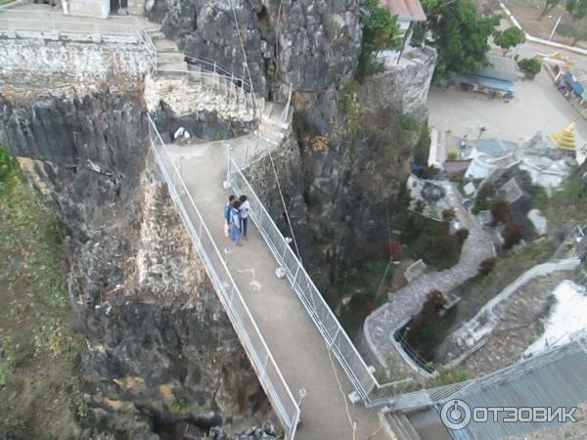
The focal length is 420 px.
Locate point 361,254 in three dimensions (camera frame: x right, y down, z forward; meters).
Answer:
(3.46, 1.77, 21.47)

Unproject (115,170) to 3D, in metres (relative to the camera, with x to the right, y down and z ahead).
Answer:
(-7.07, -1.97, 16.78)

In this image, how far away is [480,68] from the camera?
35906mm

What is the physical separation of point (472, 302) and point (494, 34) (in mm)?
29640

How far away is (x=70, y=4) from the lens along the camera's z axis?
16.3 metres

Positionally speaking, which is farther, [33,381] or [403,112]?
[403,112]

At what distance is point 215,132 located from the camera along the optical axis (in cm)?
1574

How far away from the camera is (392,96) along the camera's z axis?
22234mm

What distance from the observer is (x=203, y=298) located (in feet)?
49.8

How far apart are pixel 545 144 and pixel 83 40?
2454 centimetres

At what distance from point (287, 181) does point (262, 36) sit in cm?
572

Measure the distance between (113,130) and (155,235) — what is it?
174 inches

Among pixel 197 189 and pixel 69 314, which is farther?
pixel 69 314

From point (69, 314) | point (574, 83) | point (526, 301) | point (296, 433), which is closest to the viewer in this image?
point (296, 433)

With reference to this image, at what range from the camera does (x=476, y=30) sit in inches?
1206

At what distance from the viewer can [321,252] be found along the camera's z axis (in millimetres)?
19047

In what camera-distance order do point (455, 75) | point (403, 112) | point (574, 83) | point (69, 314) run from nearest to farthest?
1. point (69, 314)
2. point (403, 112)
3. point (455, 75)
4. point (574, 83)

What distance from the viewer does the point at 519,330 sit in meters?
12.5

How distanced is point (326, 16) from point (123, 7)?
8.48 meters

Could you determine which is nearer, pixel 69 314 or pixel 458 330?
pixel 458 330

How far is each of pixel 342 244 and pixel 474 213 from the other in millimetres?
8560

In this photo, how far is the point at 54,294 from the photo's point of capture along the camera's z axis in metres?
19.2

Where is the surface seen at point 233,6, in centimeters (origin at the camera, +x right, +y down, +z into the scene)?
(-224, -797, 1571)
